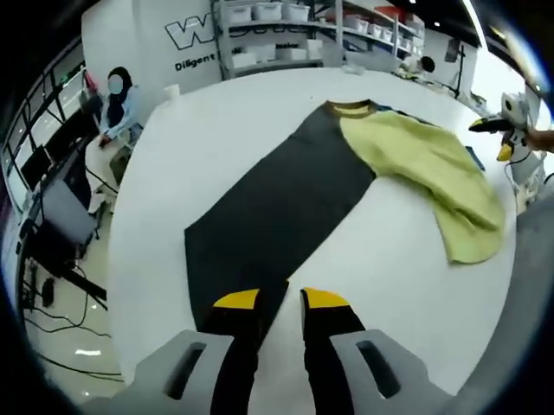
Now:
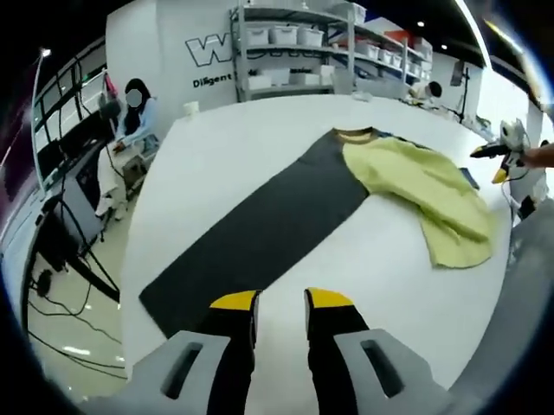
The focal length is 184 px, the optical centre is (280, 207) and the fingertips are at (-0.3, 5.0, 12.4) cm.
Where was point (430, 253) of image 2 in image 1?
[445, 245]
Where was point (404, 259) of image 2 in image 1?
[418, 254]
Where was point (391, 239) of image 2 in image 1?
[404, 230]
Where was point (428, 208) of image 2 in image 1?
[439, 193]
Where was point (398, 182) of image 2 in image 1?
[407, 163]
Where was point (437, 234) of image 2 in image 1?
[450, 223]
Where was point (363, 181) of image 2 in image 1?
[368, 161]
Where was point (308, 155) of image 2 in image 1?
[302, 131]
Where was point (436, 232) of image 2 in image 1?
[449, 220]
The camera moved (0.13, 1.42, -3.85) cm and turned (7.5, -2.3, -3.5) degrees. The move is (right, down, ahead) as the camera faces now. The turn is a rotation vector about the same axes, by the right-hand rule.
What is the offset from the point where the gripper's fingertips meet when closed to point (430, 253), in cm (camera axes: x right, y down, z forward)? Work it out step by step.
Same point in image 1: (445, 245)
Lens distortion: too large to triangulate
Estimated depth ≈ 16.5 cm
Right of the camera ≈ 18.4 cm
Down from the camera ≈ 5.7 cm
From the fingertips = (right, down, depth) - fingertips = (18.4, 5.7, 16.5) - (-0.3, 5.0, 12.4) = (18.7, 0.7, 4.1) cm
Would the fingertips close on that exact spot? no
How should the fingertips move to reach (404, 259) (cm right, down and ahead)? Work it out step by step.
Same point in image 1: (418, 254)
Lens distortion: large, but it mostly cancels out here
Without the rotation = (418, 254) rotated by (-7.5, 2.3, 3.5) degrees = (433, 292)
Shift in y = 292 - 259 = 33 px
Pixels from centre = 292 - 207 = 85 px
Depth = (focal length * move down - pixels from centre * move ahead) / shift = (184 * 1.42 - 85 * (-3.85)) / 33 = (261.28 - (-327.25)) / 33 = 588.53 / 33 = 17.8 cm
Right of the camera ≈ 14.9 cm
Down from the camera ≈ 6.3 cm
From the fingertips = (right, down, depth) - fingertips = (14.9, 6.3, 17.8) - (-0.3, 5.0, 12.4) = (15.2, 1.3, 5.4) cm
Would the fingertips close on that exact spot? no
